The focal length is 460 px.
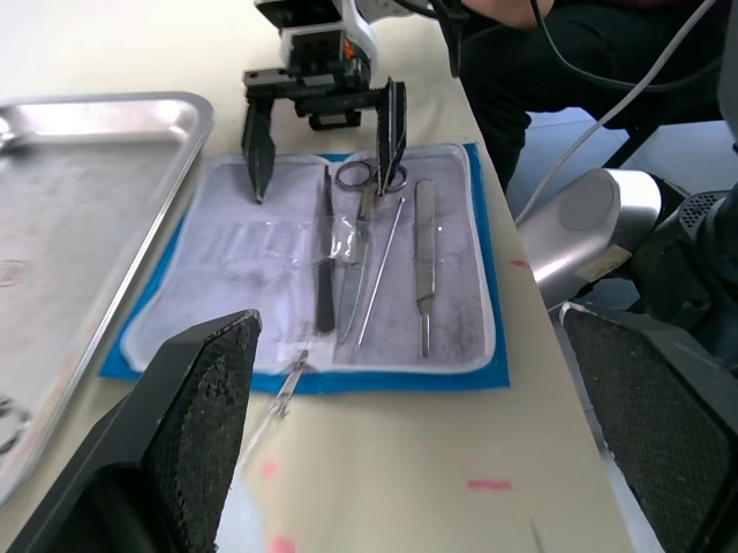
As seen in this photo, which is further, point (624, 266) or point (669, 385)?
point (624, 266)

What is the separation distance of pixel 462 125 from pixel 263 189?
0.140m

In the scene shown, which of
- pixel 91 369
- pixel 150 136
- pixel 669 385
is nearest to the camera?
pixel 669 385

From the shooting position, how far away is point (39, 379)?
22.9cm

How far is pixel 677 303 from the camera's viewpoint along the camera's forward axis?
0.324 m

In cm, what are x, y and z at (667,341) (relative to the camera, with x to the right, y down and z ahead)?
(4.8, 1.1, 7.4)

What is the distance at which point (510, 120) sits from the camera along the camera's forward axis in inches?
33.42

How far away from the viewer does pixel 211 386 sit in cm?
7.4

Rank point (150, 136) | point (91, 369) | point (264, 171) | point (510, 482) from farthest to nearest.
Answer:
point (150, 136) → point (264, 171) → point (91, 369) → point (510, 482)

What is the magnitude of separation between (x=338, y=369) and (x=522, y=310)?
0.289ft

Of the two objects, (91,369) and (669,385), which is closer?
(669,385)

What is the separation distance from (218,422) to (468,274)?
16.3 cm

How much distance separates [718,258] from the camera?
0.948 ft

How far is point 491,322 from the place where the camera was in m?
0.201

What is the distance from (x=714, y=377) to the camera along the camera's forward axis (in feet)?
0.217

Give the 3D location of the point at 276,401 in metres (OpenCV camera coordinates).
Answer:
(-0.040, 0.053, 0.194)

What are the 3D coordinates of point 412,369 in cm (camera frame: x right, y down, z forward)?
(1.8, 3.9, 19.4)

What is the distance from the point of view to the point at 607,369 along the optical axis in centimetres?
8.7

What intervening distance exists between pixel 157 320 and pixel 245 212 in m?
0.080

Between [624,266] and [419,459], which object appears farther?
[624,266]

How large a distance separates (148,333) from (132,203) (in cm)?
12.1

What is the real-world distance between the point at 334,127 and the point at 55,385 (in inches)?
8.65

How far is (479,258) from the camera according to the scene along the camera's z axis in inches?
8.78
